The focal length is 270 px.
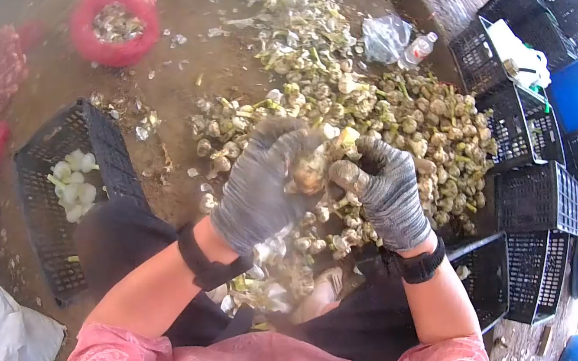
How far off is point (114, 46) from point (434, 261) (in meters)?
0.970

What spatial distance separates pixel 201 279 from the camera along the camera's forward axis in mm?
248

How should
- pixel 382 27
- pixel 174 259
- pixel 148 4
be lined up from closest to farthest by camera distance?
pixel 174 259 → pixel 148 4 → pixel 382 27

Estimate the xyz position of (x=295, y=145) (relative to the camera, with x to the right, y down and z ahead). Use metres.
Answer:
(0.005, -0.030, 0.230)

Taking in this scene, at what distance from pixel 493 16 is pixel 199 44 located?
130.9 centimetres

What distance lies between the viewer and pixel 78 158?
559 millimetres

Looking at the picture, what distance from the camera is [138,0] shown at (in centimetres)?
66.5

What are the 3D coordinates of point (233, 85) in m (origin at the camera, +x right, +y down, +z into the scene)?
(-0.166, -0.285, 0.751)

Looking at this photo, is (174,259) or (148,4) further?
(148,4)

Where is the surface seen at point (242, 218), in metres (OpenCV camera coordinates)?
(-0.042, 0.034, 0.238)

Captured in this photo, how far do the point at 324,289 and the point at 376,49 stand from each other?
0.821 metres

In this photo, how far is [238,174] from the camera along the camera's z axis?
24.2 centimetres

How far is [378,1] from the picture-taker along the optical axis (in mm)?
936

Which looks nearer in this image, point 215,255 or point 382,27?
point 215,255

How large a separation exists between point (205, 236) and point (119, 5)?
2.990ft

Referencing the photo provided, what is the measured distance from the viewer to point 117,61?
0.679m

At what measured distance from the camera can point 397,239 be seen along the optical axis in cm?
24.4

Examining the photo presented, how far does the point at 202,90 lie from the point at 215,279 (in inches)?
24.55

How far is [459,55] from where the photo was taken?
2.681 feet

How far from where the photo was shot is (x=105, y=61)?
2.183 ft

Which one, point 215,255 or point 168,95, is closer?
point 215,255

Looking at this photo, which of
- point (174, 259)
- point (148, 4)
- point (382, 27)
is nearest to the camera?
point (174, 259)

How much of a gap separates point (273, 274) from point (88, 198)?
536 mm
